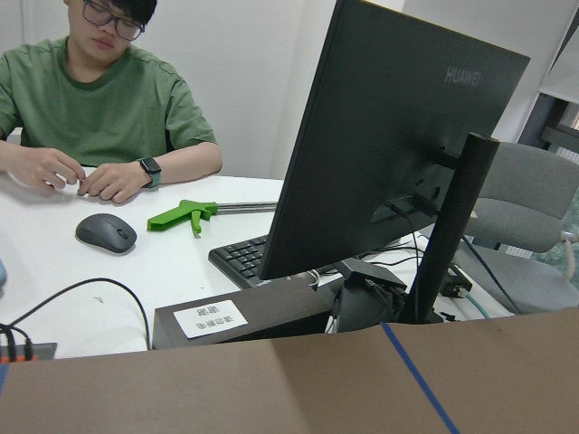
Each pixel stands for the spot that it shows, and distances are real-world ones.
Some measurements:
The estimated distance from the spot at pixel (216, 280) to the spot at pixel (370, 64) is 43.6 centimetres.
In the depth comparison of the spot at pixel (566, 165) and the spot at pixel (108, 329), the closer one is the spot at pixel (108, 329).
A string stretched from the spot at pixel (532, 355) to the spot at pixel (108, 329) would measure 55.4 centimetres.
From the lens, the spot at pixel (75, 259) is about 67.1 centimetres away.
Comparing the spot at pixel (363, 187) and the spot at pixel (370, 64), the smaller distance from the camera belongs to the spot at pixel (370, 64).
The Euclidean distance from the spot at pixel (566, 165) to the spot at pixel (75, 259) measures 180.2 centimetres.
